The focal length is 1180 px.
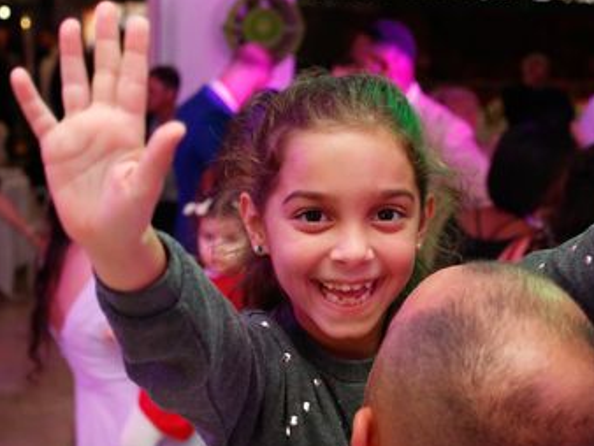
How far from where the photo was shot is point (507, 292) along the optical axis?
89 cm

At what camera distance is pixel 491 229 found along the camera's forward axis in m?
2.94

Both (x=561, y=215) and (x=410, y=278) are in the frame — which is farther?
(x=561, y=215)

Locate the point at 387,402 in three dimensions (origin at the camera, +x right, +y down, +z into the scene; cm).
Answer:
(7, 14, 90)

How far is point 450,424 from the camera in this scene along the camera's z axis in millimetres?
852

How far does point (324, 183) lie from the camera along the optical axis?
3.96 feet

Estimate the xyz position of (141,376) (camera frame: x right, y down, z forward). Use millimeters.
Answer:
(-140, 139, 1060)

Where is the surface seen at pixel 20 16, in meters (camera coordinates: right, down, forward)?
(-2.76, -2.06, 11.70)

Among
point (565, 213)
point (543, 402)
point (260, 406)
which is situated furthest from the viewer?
point (565, 213)

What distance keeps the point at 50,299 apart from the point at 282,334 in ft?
5.53

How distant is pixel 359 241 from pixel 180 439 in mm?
1477

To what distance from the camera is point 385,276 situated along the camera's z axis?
1234 mm

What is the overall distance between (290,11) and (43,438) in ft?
7.92

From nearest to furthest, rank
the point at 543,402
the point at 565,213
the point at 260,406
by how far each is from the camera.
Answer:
the point at 543,402, the point at 260,406, the point at 565,213

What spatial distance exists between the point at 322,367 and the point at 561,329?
0.44 meters

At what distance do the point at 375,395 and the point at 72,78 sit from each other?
0.36 m

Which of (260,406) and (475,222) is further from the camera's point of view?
(475,222)

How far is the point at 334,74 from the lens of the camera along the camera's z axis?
4.66 ft

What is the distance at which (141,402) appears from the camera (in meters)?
2.54

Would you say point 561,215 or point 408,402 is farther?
point 561,215

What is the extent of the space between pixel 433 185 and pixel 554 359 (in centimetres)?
52

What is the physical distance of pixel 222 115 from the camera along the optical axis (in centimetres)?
431

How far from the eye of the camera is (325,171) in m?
1.21
